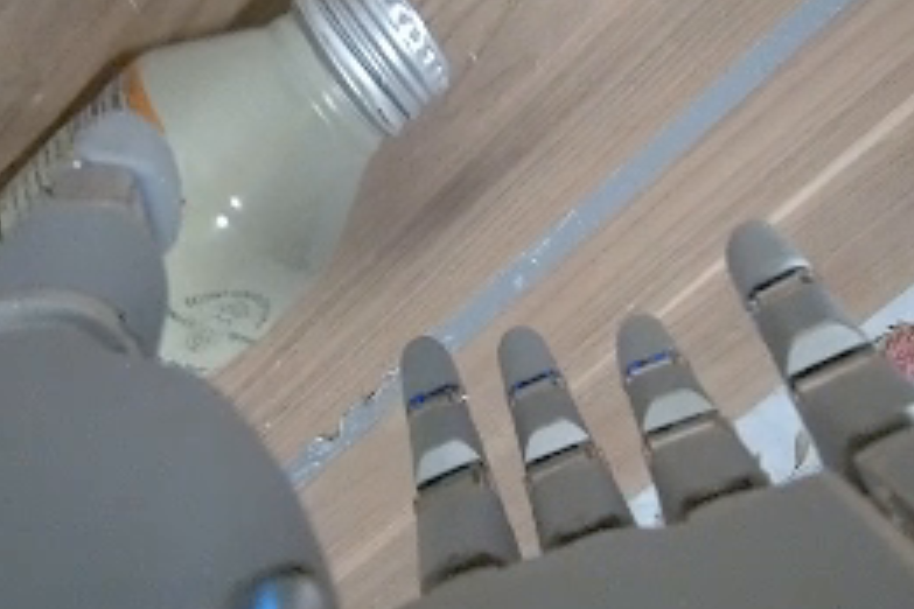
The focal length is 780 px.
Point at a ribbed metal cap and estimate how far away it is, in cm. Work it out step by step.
Location: (372, 36)
Edge pixels: (331, 72), (415, 9)
Apparent size = sqrt((415 - 331)**2 + (72 - 9)**2) = 105 px
Real size ~ 2.3 cm
Distance from the camera = focal length * real size / apparent size = 780 * 2.3 / 105 = 17.1 cm
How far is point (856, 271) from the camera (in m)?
0.450
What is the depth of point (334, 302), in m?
0.292
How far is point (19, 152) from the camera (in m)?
0.206
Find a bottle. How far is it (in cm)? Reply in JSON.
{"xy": [278, 99], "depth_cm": 17.1}
